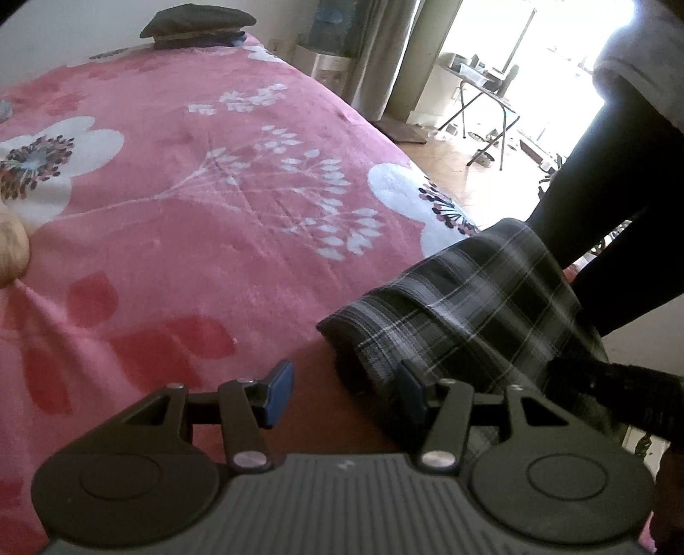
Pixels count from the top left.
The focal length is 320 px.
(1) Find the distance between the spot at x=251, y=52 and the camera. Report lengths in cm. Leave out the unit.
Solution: 56.1
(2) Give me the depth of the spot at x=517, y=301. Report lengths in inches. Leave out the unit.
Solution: 9.3
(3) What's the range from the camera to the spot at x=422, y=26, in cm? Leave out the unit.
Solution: 136.1
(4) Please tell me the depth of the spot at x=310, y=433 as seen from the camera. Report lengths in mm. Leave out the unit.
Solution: 169
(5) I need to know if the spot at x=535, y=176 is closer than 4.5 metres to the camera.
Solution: Yes
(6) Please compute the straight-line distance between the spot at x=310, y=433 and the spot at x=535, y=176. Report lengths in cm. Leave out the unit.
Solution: 266.0
